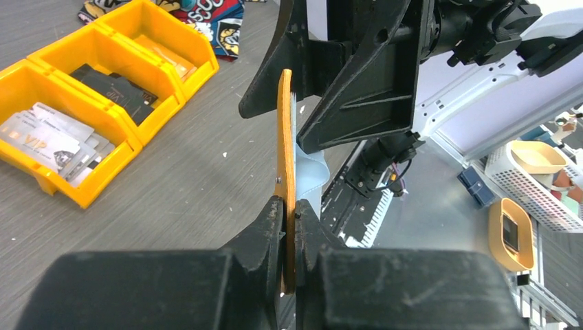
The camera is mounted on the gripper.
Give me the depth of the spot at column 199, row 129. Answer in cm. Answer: 54.8cm
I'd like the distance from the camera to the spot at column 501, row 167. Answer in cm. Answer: 83.5cm
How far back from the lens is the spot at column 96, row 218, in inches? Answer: 16.1in
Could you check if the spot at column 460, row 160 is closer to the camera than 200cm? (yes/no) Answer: yes
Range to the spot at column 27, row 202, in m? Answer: 0.384m
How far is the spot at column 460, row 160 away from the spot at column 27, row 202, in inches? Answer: 38.5in
